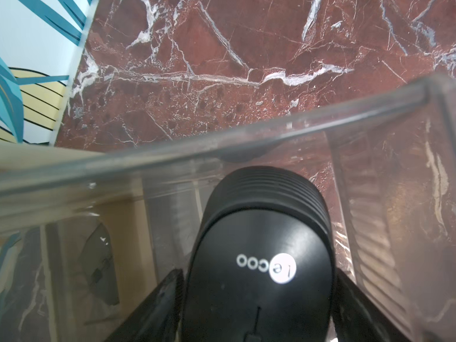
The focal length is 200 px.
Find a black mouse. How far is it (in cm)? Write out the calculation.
Pixel: (263, 222)
Edge pixels: (191, 253), (334, 253)
Size in pixels = 334 - 191 = 143 px
Physical size ≈ 5.8 cm
Distance = focal length · physical size / size in pixels = 200 · 5.8 / 143 = 8.1 cm
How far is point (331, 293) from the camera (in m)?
0.078
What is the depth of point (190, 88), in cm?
27.9
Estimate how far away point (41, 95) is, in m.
0.309
